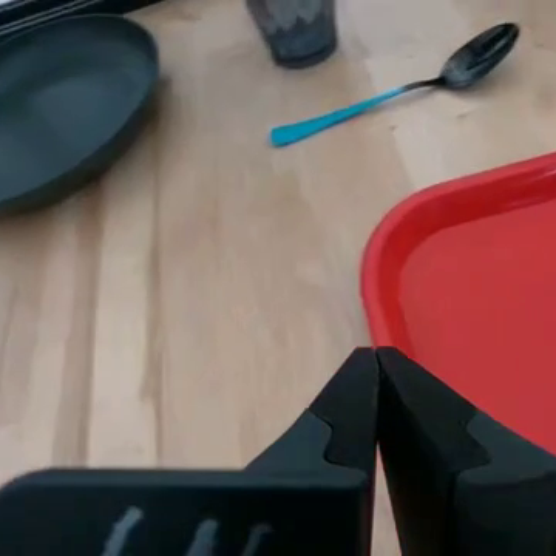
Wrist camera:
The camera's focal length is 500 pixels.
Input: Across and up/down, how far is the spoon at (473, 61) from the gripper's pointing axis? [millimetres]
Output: It's 101 mm right and 78 mm up.
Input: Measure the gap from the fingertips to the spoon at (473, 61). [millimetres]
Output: 334 mm in a straight line.
